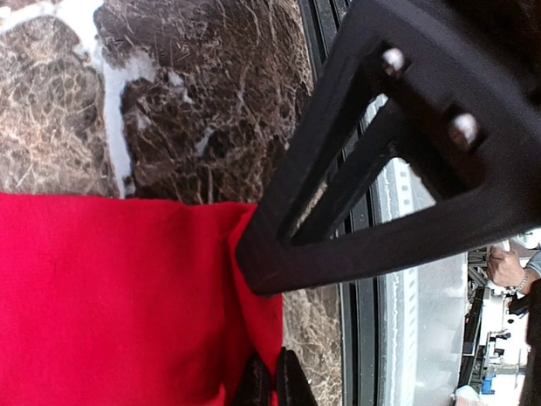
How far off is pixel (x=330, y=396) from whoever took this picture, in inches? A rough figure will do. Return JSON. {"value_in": 5}
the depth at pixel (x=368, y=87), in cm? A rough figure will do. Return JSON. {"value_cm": 6}
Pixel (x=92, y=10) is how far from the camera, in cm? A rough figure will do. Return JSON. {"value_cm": 6}
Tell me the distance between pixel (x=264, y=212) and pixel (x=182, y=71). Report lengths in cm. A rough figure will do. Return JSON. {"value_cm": 5}
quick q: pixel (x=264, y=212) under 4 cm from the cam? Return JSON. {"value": false}
